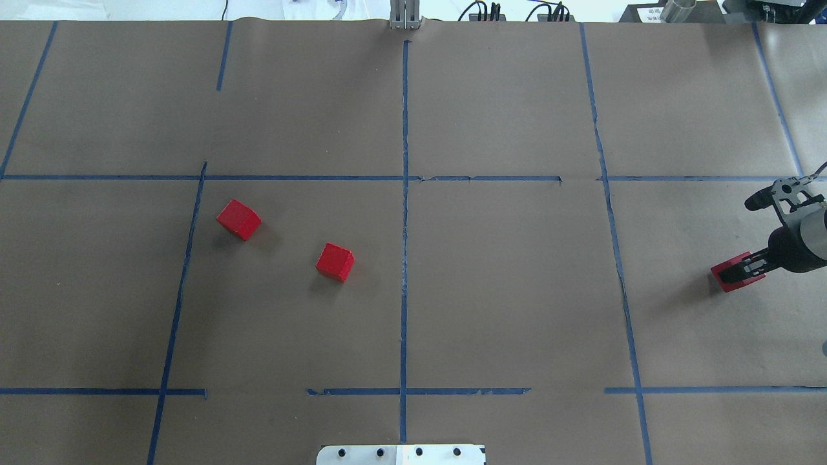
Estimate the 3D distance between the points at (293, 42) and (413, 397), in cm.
79.9
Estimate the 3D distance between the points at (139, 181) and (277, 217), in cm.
29.5
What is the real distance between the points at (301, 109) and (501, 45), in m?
0.47
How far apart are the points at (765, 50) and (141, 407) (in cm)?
145.2
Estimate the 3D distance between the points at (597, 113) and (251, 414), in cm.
88.3
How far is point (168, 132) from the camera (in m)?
0.93
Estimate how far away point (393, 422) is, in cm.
73.8
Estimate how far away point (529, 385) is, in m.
0.76
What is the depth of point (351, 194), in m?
0.89
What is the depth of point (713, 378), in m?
0.77
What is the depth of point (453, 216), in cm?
87.0
